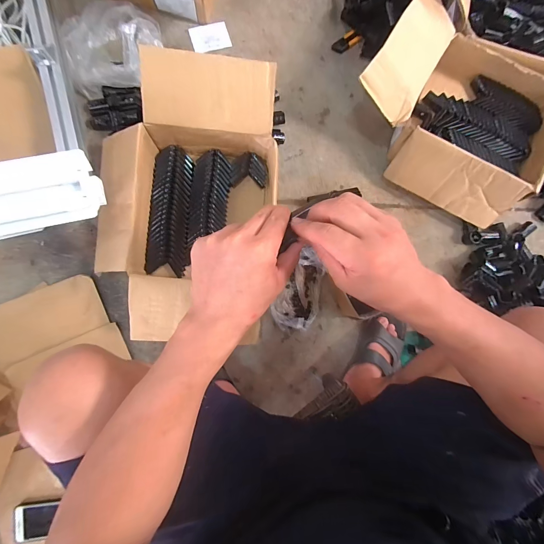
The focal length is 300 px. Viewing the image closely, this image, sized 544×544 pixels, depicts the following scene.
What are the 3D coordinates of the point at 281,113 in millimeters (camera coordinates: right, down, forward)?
(24, -400, 763)

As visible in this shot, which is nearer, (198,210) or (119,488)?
(119,488)

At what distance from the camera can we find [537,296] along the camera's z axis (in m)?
0.698

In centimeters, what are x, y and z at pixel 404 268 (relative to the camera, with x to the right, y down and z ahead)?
(11.7, -0.3, 26.6)

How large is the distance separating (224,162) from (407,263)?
22.80 inches

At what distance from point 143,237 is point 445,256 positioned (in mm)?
751

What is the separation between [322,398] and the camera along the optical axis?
564mm

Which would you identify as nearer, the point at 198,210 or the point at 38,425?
the point at 38,425

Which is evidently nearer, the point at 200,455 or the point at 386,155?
the point at 200,455

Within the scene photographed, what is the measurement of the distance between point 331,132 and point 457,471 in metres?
0.756

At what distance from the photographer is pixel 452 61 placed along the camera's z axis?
74.4 centimetres

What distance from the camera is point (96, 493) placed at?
10.48 inches

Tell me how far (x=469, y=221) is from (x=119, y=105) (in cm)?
91.0

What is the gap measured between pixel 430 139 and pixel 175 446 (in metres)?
0.752

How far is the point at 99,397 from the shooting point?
321 millimetres

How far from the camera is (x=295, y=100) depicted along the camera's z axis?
0.794 m

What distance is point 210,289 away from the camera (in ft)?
0.949

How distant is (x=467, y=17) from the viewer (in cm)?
69.4

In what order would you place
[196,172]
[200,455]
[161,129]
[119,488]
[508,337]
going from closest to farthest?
[119,488]
[508,337]
[200,455]
[161,129]
[196,172]

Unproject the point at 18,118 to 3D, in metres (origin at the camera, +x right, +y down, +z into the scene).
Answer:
(-0.599, -0.362, 0.713)

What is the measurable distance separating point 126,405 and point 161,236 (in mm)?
475

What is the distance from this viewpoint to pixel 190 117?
24.62 inches

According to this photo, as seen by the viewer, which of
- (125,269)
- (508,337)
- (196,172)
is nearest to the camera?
(508,337)
